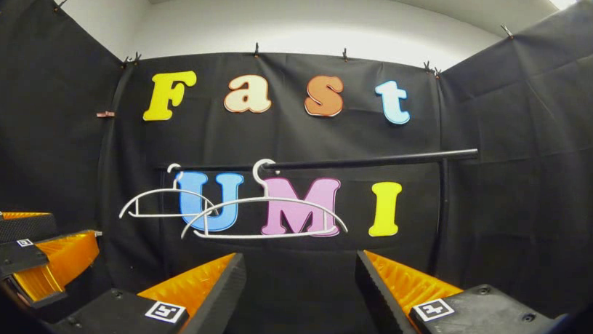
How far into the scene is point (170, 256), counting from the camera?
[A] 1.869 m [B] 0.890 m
B
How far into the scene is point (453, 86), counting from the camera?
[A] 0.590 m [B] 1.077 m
B
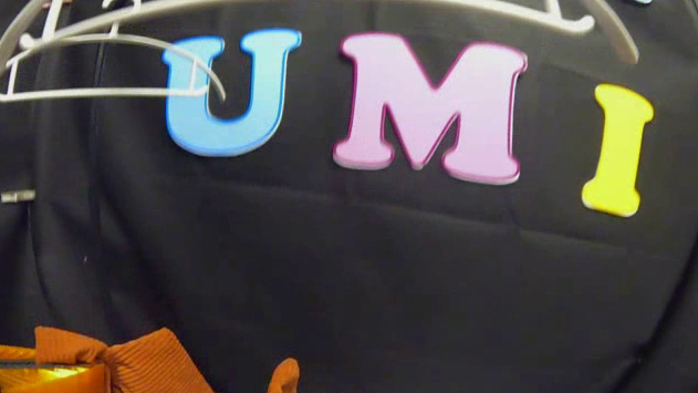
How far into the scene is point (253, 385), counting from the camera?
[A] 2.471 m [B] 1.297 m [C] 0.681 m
C
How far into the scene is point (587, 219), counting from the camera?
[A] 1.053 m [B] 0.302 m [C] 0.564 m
C
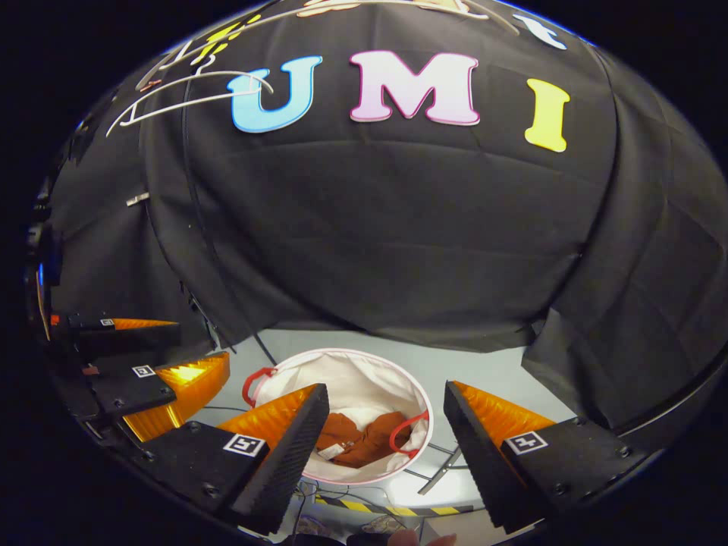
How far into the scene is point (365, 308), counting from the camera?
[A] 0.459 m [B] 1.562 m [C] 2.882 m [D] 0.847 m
D
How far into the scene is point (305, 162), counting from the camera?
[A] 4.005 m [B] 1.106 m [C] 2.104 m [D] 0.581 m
D
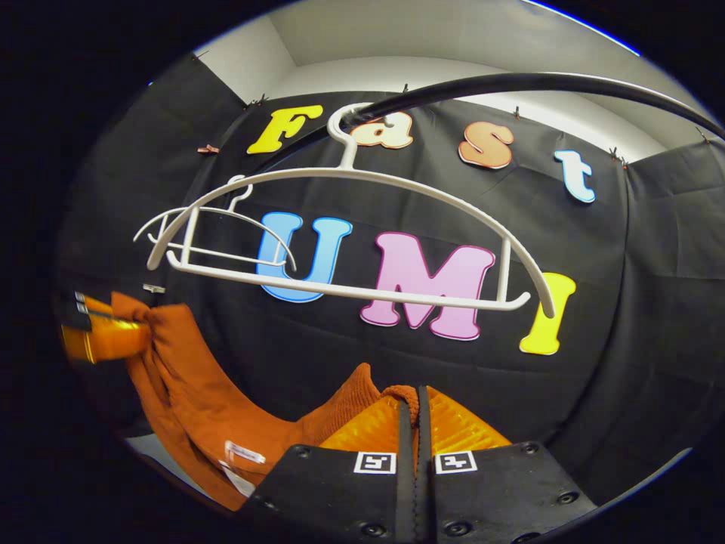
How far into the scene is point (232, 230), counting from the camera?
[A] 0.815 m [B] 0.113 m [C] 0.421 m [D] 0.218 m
A
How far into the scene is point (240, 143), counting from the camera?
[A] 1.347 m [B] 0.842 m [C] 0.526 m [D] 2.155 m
B
